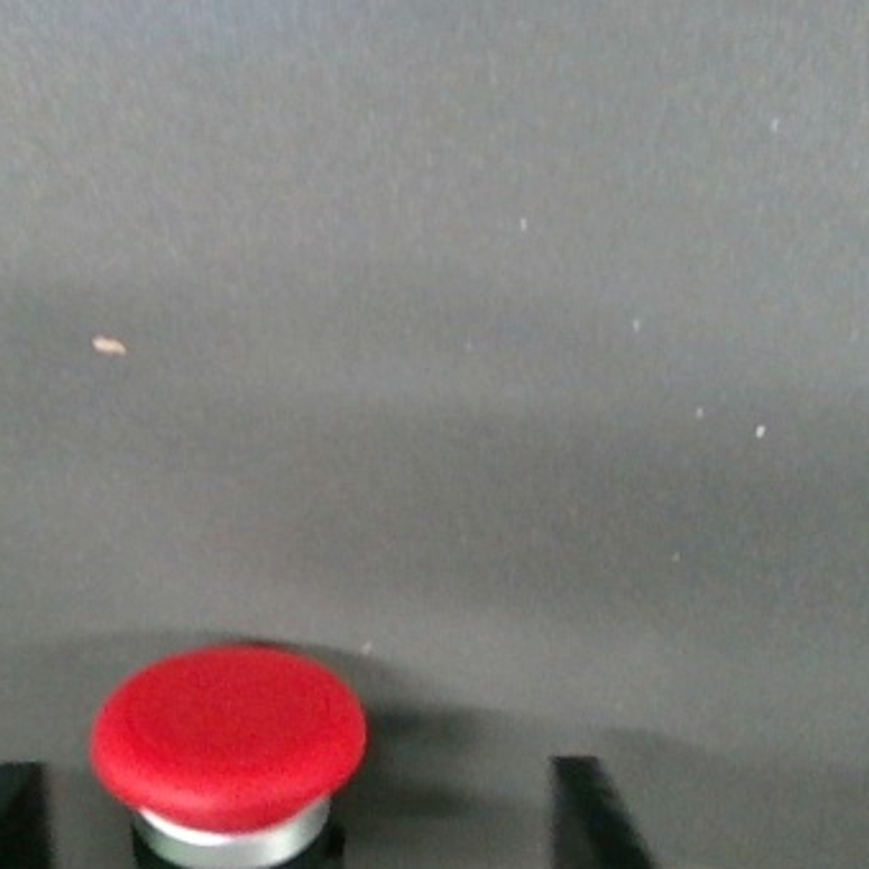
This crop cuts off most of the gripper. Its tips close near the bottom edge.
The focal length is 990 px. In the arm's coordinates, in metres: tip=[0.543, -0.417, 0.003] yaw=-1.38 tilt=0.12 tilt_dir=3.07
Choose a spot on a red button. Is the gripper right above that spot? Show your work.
Red button: pixel (228, 821)
Where the gripper would land: (303, 835)
Error right in the picture ≈ -0.006 m
Error up in the picture ≈ 0.021 m
Picture right, in the arm's axes = (cos(yaw), sin(yaw)) = (cos(-1.38), sin(-1.38)) = (0.190, -0.982)
Picture up, in the arm's axes = (-sin(yaw), cos(yaw)) = (0.982, 0.190)
Move = error right × picture right + error up × picture up = -0.006 × (0.190, -0.982) + 0.021 × (0.982, 0.190) = (0.019, 0.010) m
Target = tip + move = (0.543, -0.417) + (0.019, 0.010) = (0.562, -0.407) m
Length of the move = √(0.019² + 0.010²) = 0.021 m
Lined up (within 0.02 m)? 0.021 ≥ 0.02, so no
